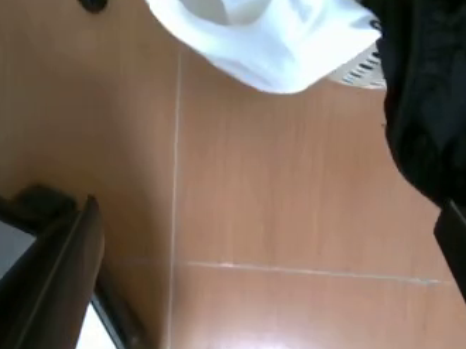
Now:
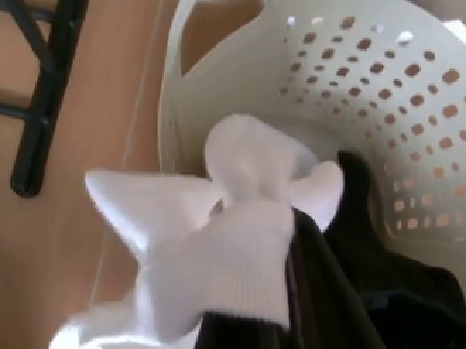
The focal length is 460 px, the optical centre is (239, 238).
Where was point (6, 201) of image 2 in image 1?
[77, 17]
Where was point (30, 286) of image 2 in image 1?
[117, 103]
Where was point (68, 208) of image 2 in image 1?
[137, 15]
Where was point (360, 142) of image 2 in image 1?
out of view
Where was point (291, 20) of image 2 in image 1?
out of view
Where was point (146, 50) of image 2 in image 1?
out of view
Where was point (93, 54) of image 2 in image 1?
out of view
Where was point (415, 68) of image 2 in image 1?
out of view
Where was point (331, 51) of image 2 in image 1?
out of view
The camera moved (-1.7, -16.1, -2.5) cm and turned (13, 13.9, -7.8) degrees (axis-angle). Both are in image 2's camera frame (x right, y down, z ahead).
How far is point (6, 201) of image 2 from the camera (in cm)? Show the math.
Same point in image 1: (77, 17)
Lens distortion: small
Corrected for the turn = (77, 17) rotated by (-13, -13.9, 7.8) degrees = (-14, 91)
Parallax in y = 91 − 201 = -110 px
Pixels from centre = 91 − 238 = -147 px
Depth = (focal length × move down − pixels from centre × move ahead) / parallax = (460 × (-16.1) − (-147) × (-2.5)) / (-110) = (-7406 − 367.5) / (-110) = -7773.5 / (-110) = 70.7 cm
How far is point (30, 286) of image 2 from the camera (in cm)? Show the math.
Same point in image 1: (117, 103)
Lens distortion: small
Corrected for the turn = (117, 103) rotated by (-13, -13.9, 7.8) degrees = (10, 180)
Parallax in y = 180 − 286 = -106 px
Pixels from centre = 180 − 238 = -58 px
Depth = (focal length × move down − pixels from centre × move ahead) / parallax = (460 × (-16.1) − (-58) × (-2.5)) / (-106) = (-7406 − 145) / (-106) = -7551 / (-106) = 71.2 cm
